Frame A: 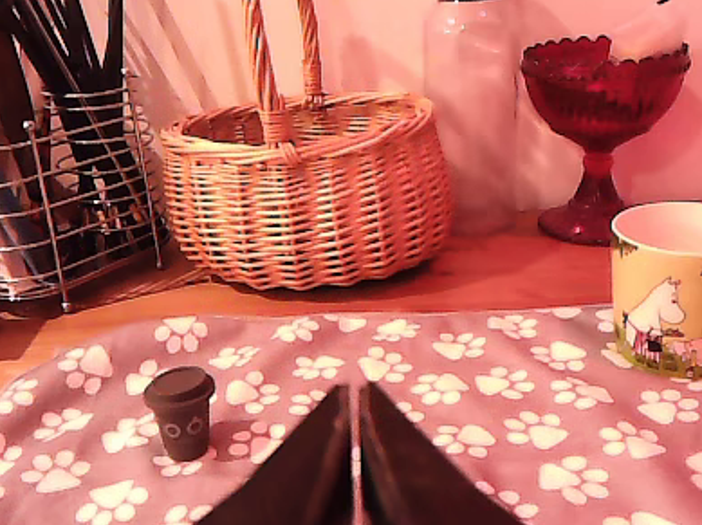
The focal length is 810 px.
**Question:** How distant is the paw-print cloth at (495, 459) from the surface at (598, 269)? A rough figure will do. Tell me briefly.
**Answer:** Roughly 0.25 m.

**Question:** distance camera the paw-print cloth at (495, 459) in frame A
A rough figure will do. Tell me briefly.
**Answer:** Maybe 0.40 m.

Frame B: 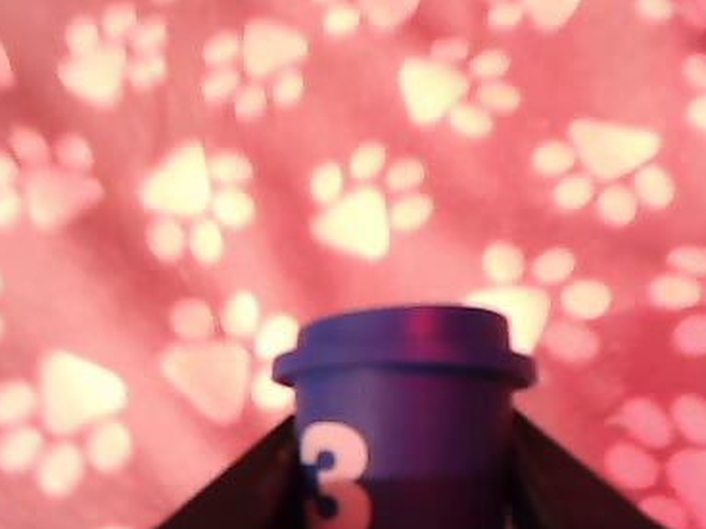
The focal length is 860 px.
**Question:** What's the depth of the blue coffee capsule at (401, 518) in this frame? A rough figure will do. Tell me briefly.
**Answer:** 0.10 m or so.

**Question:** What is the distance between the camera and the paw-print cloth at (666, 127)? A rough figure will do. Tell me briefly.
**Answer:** Looks like 0.22 m.

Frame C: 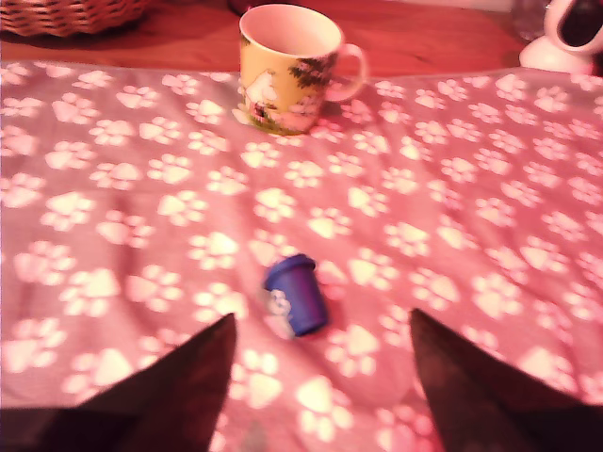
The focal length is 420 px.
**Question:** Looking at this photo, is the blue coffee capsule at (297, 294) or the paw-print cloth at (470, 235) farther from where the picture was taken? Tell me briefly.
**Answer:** Probably the paw-print cloth.

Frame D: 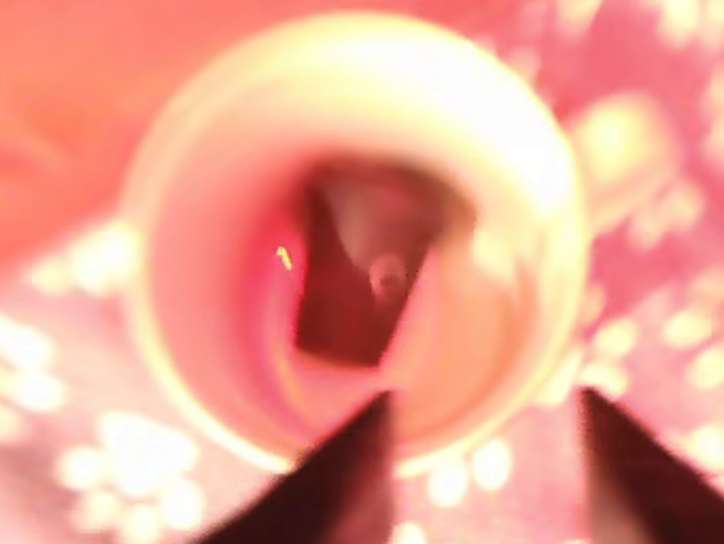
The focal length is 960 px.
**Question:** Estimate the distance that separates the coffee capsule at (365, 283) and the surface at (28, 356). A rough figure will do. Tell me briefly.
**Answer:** I'd say 0.10 m.

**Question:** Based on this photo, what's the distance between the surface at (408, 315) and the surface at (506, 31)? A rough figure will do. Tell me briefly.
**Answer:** About 0.11 m apart.

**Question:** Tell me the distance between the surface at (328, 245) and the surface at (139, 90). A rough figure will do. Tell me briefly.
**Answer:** Best guess: 0.10 m.

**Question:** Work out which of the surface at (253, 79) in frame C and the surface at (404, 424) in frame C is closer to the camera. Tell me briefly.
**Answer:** The surface at (404, 424) in frame C, by the look of it.

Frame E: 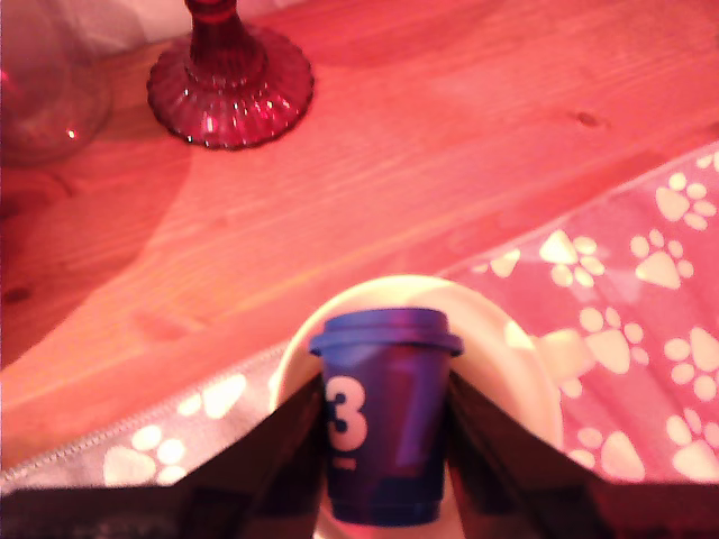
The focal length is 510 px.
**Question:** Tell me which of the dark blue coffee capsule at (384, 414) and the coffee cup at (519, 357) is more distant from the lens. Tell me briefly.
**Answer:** My answer is the coffee cup.

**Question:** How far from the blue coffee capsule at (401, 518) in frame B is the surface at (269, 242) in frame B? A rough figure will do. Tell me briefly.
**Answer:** About 0.12 m apart.

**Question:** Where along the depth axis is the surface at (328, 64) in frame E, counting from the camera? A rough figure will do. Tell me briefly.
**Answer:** 0.30 m from the camera.

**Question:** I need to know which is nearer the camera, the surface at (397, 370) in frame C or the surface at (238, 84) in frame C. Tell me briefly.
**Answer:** Closer: the surface at (397, 370) in frame C

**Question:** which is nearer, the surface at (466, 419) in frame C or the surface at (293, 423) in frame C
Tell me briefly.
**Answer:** Looks like the surface at (466, 419) in frame C.

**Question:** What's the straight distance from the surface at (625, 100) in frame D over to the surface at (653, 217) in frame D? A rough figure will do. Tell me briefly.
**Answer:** My estimate is 0.04 m.

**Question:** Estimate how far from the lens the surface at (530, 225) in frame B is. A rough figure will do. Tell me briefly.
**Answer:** It's roughly 0.21 m from the lens.

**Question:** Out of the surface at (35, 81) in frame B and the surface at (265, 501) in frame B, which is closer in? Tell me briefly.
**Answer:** the surface at (265, 501) in frame B

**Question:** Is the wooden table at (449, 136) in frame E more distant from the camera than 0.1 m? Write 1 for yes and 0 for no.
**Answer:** 1

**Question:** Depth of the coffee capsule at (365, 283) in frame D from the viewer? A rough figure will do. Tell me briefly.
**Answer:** Estimated at 0.27 m.

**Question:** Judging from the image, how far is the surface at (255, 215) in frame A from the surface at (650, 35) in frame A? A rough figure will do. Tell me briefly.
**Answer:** Close to 0.33 m.

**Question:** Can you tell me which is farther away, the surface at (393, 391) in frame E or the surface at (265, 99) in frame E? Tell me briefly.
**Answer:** Looks like the surface at (265, 99) in frame E.

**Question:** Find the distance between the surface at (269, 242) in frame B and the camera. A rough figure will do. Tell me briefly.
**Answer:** I'd estimate 0.22 m.

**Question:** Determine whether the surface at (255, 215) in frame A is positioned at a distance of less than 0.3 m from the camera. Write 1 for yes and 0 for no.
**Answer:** 0

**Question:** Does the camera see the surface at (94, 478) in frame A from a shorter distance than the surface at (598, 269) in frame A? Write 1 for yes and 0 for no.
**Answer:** 1

